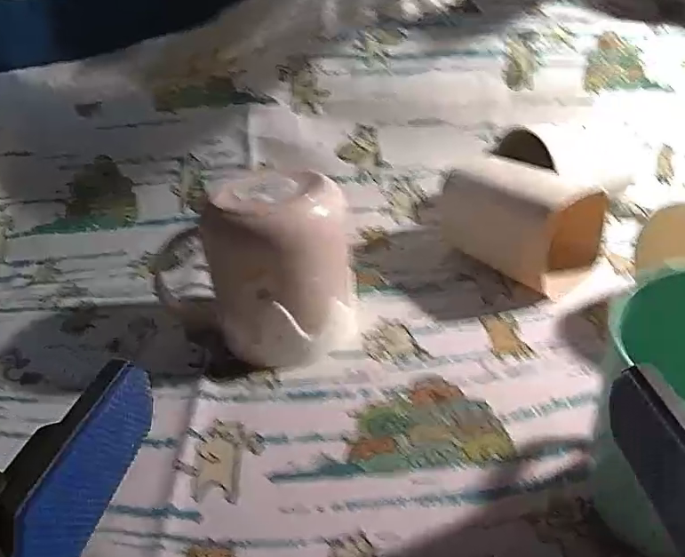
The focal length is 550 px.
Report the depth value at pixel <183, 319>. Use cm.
Roughly 35.4 cm.

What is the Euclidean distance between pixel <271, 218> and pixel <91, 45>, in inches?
Roughly 9.6 in.

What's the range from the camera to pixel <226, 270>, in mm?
Roughly 277 mm.

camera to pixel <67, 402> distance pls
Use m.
Roughly 0.287 m.

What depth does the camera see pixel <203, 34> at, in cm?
Roughly 36.3 cm.

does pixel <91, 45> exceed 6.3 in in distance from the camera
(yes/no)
Yes.

